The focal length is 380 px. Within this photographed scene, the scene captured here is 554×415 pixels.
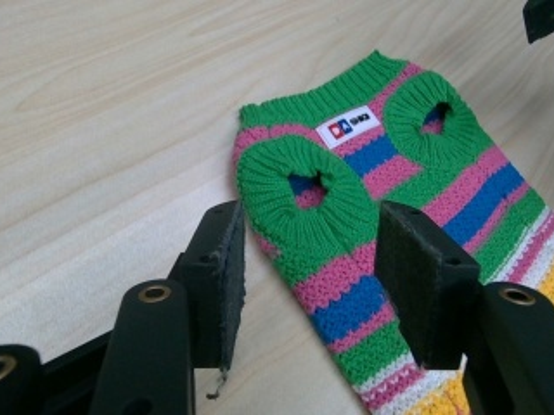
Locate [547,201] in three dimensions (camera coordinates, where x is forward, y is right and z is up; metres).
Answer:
(0.228, 0.167, 0.004)

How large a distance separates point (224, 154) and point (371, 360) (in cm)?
11.5

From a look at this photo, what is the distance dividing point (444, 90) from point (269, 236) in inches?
5.77

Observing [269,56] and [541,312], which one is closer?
[541,312]

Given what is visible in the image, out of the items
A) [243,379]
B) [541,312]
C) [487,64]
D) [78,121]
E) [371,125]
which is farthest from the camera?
[487,64]

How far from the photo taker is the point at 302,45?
0.778 feet

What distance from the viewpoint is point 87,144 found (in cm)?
17.2

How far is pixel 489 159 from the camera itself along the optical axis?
0.217 m

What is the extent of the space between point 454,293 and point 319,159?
4.64 inches

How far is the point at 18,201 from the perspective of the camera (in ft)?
0.504

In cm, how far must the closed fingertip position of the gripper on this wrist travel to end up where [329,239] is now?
5.8

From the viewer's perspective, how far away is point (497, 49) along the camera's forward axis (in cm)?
29.1

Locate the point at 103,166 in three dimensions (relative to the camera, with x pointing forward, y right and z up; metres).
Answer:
(0.169, -0.078, 0.018)

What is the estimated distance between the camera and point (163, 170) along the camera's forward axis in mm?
176

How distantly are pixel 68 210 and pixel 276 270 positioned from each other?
9.1 cm

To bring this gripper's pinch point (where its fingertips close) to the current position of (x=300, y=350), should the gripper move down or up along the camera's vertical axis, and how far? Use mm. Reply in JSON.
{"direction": "down", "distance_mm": 51}

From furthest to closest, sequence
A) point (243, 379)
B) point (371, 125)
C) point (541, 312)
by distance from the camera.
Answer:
1. point (371, 125)
2. point (243, 379)
3. point (541, 312)

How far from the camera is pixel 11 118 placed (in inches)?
6.65

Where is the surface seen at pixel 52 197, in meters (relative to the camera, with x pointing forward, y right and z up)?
(0.158, -0.094, 0.004)

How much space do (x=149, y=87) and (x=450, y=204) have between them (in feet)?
0.556

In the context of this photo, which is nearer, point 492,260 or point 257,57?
point 492,260

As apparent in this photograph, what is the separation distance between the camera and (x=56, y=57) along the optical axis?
0.189m

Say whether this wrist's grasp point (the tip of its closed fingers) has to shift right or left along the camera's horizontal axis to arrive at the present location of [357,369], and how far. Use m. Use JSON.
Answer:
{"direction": "right", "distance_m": 0.022}

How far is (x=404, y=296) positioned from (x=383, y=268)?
0.015 metres

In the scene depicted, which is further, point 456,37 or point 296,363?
point 456,37

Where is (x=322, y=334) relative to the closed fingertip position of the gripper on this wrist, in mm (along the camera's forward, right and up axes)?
(41, 9, -45)

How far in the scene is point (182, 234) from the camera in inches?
6.44
